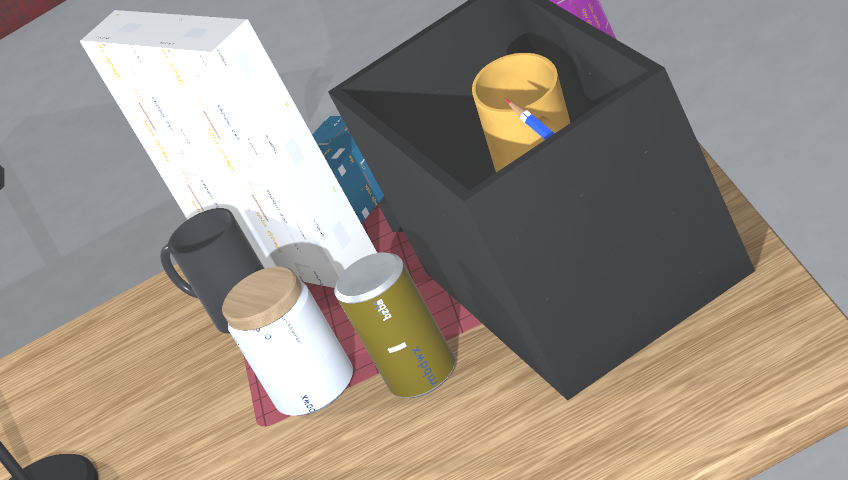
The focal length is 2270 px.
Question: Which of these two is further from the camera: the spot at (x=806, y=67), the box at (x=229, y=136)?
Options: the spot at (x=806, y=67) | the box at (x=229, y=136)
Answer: the spot at (x=806, y=67)

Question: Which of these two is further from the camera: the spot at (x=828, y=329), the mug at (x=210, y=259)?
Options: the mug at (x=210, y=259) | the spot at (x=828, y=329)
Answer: the mug at (x=210, y=259)

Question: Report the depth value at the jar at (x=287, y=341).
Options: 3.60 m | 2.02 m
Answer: 2.02 m

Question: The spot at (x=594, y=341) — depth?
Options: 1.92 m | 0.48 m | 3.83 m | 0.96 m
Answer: 1.92 m

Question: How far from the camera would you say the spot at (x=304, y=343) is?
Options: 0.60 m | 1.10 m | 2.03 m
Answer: 2.03 m

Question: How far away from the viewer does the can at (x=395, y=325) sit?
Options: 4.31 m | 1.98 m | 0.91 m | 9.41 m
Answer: 1.98 m

